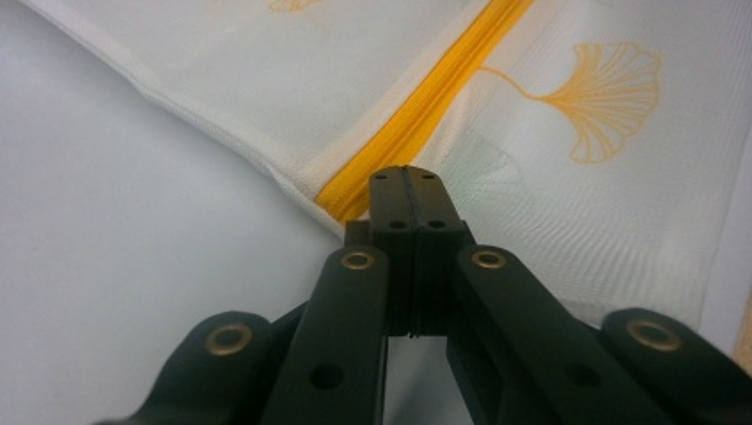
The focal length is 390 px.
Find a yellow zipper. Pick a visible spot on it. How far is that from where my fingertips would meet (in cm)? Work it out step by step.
Where the fingertips would meet: pixel (410, 219), depth ≈ 11.2 cm
Yellow zipper: pixel (392, 147), depth ≈ 11.8 cm
Ahead = object depth - fingertip depth = 11.8 - 11.2 = 0.6 cm
Right of the fingertips ≈ -0.5 cm
Down from the fingertips ≈ -2.2 cm
Distance = √(ahead² + right² + down²) = √(0.6² + (-0.5)² + (-2.2)²) = 2.3 cm
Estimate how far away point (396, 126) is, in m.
0.13
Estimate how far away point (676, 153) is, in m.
0.12
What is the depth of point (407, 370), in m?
0.10
